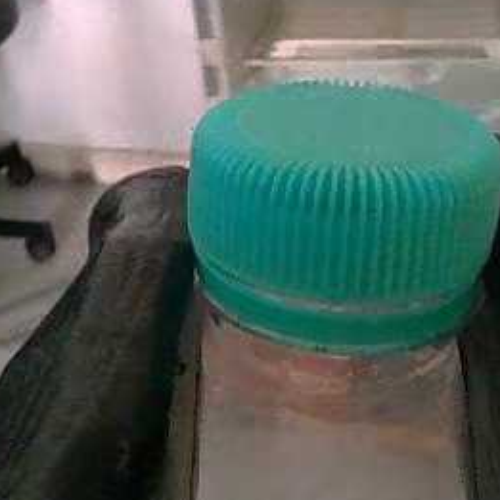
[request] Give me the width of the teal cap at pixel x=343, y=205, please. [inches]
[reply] roughly 1.1 inches
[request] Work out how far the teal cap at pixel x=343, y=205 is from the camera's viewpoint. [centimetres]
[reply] It's about 6.2 centimetres away.
